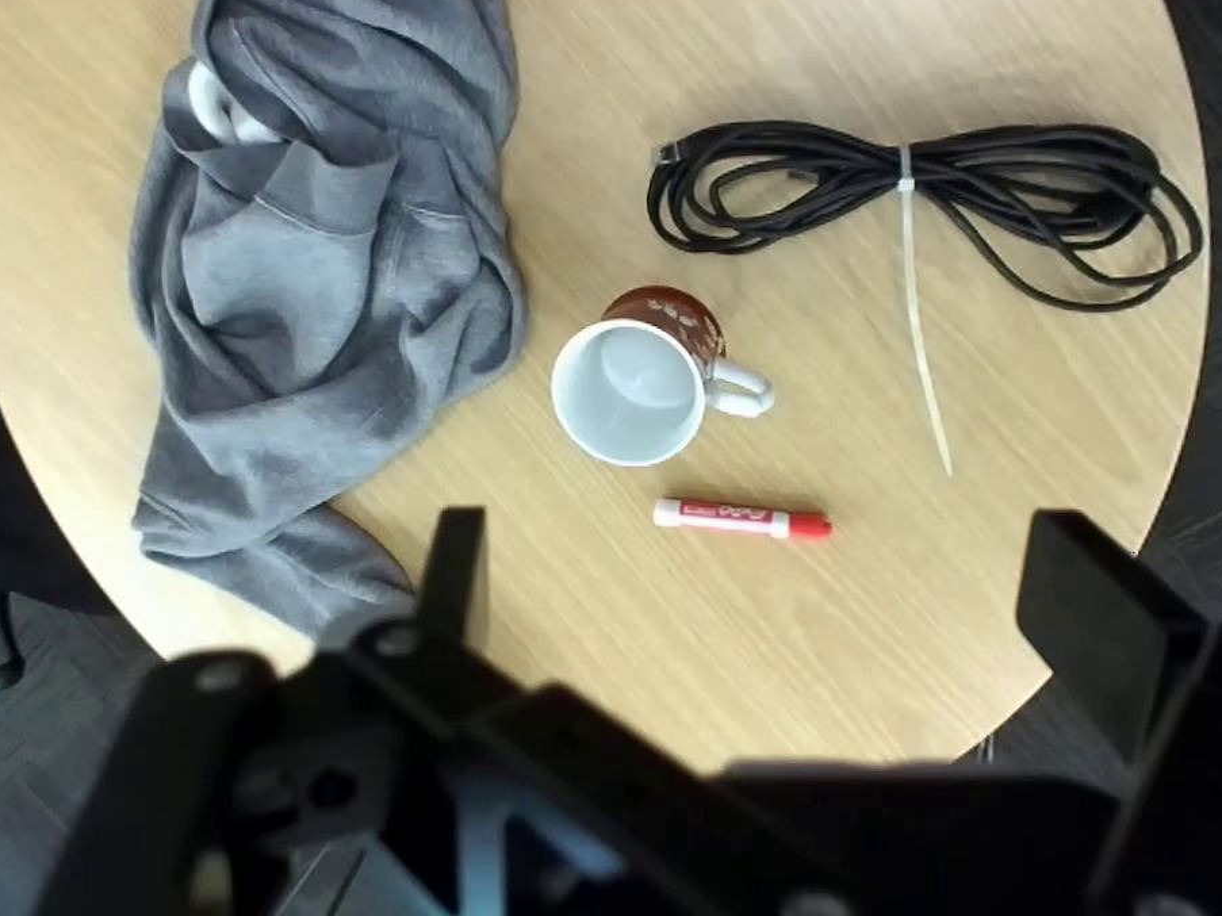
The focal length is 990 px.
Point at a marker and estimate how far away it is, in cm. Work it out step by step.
Pixel: (727, 517)
Edges: (654, 510), (831, 529)
Apparent span = sqrt((831 - 654)**2 + (529 - 510)**2) = 178 px
True span ~ 12.1 cm
Distance from the camera = focal length * true span / apparent span = 990 * 12.1 / 178 = 67.3 cm
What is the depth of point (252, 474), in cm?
71.3
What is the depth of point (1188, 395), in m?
0.590
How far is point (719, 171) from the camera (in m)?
0.612
